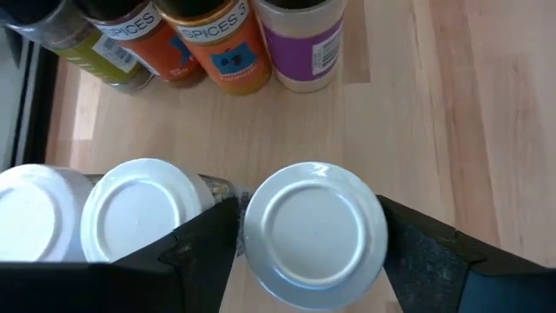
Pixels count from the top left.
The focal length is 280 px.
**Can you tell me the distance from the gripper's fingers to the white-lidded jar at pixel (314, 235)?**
2.5 centimeters

